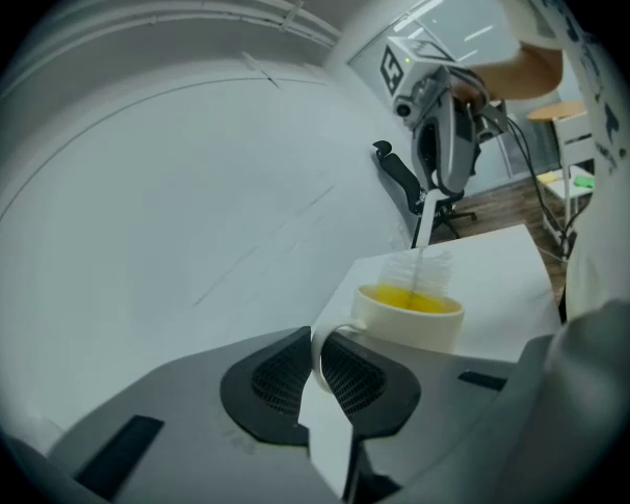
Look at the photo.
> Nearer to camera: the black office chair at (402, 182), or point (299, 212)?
point (299, 212)
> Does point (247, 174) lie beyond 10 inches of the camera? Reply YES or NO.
YES
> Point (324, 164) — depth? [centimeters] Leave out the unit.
100.2
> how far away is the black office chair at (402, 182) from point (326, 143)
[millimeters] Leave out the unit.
856
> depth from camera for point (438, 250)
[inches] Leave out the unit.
16.1
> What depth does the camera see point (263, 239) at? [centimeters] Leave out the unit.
67.6
